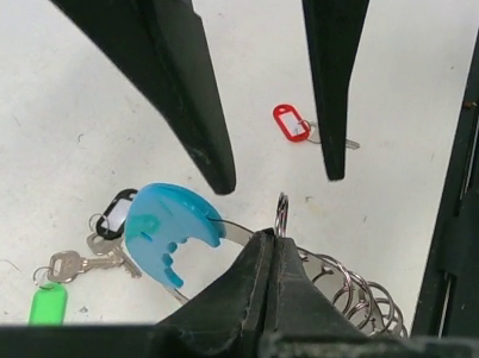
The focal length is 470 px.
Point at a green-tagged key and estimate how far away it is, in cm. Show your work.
Location: (50, 299)
Edges: (33, 302), (66, 307)
Size in the image = sqrt((66 - 33)^2 + (307 - 302)^2) = 33 px
True size: about 2.3 cm
Depth = focal length * true size / size in the image = 470 * 2.3 / 33 = 32.8 cm
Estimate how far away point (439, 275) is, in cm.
37.1
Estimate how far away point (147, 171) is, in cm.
39.9
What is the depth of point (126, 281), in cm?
34.3
